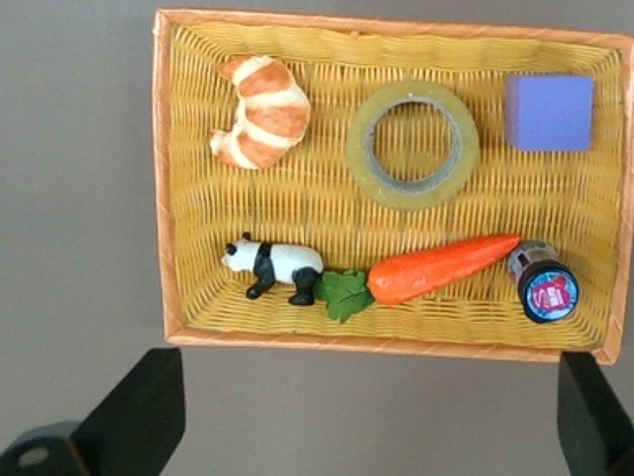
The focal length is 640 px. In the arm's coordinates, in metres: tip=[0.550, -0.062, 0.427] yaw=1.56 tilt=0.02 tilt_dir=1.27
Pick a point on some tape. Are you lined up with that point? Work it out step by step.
Tape: at (399, 194)
Spot straight below the gripper: (393, 174)
Offset right in the image ≈ 0.006 m
Offset up in the image ≈ -0.012 m
Image right, in the arm's axes = (cos(yaw), sin(yaw)) = (cos(1.56), sin(1.56)) = (0.011, 1.000)
Image up, in the arm's axes = (-sin(yaw), cos(yaw)) = (-1.000, 0.011)
Move = offset right * image right + offset up * image up = 0.006 * (0.011, 1.000) + (-0.012) * (-1.000, 0.011) = (0.012, 0.006) m
Target = tip + move = (0.550, -0.062) + (0.012, 0.006) = (0.562, -0.056) m
Length of the move = sqrt(0.012^2 + 0.006^2) = 0.013 m
Lined up (within 0.02 m)? 0.013 < 0.02, so yes
